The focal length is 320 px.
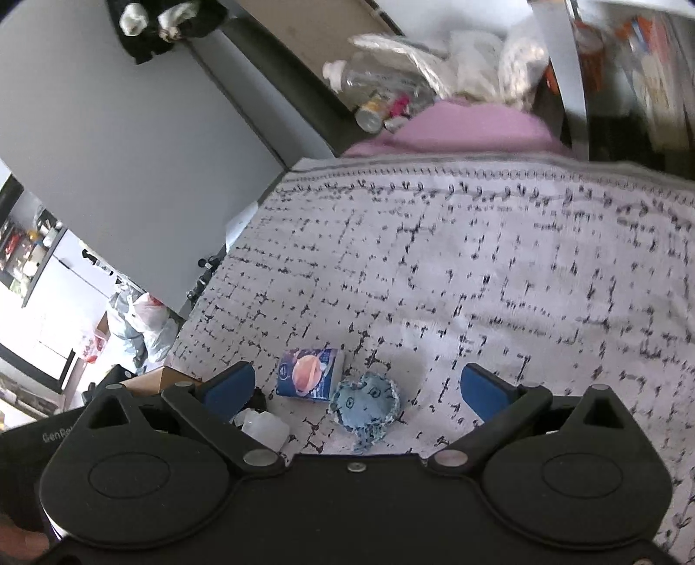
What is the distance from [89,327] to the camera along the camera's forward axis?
1.836 metres

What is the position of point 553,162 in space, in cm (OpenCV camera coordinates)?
(22.6, -14.3, 30.4)

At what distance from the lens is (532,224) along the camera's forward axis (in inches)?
11.08

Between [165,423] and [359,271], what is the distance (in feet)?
1.010

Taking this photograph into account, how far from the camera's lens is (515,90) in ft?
1.361

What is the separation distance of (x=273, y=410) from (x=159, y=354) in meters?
1.314

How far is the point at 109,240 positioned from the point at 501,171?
54.37 inches

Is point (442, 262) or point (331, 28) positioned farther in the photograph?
point (331, 28)

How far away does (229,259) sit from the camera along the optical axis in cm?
53.2

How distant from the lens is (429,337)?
28.5 cm

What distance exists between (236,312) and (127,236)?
41.02 inches

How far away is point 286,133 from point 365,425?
1.412 meters

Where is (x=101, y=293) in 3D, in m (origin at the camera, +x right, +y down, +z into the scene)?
(-1.969, 0.047, 1.930)

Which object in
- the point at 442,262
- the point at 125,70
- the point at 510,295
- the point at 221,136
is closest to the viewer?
the point at 510,295

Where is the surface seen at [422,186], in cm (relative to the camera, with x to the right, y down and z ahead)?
(8.2, -12.5, 38.5)

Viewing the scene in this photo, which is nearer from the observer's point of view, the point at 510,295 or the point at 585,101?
the point at 510,295

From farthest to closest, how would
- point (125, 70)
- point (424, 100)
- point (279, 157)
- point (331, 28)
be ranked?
point (279, 157) > point (125, 70) > point (331, 28) > point (424, 100)

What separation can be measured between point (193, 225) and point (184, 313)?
412 mm

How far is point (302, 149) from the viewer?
4.644 feet

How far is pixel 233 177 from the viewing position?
141.9 centimetres

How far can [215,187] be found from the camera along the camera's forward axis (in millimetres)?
1361

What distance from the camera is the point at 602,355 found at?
0.191 meters

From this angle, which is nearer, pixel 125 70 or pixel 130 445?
pixel 130 445
